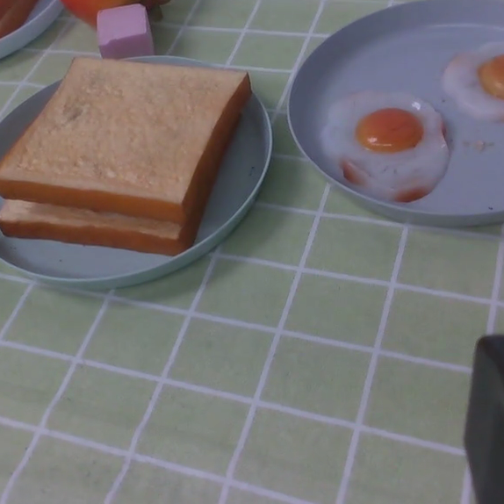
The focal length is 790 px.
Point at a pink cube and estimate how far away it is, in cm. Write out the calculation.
Location: (125, 37)
Edges: (97, 36), (150, 28)
Apparent size = √((150 - 97)² + (36 - 28)²) = 54 px
True size ≈ 3.6 cm
Depth = focal length · true size / apparent size = 790 · 3.6 / 54 = 52.7 cm
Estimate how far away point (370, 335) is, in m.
0.383
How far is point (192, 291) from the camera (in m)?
0.420
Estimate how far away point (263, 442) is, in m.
0.356
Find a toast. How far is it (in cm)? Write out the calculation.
Location: (117, 154)
Edges: (32, 121), (225, 149)
Apparent size = √((225 - 32)² + (149 - 121)²) = 195 px
True size ≈ 11.5 cm
Depth = focal length · true size / apparent size = 790 · 11.5 / 195 = 46.6 cm
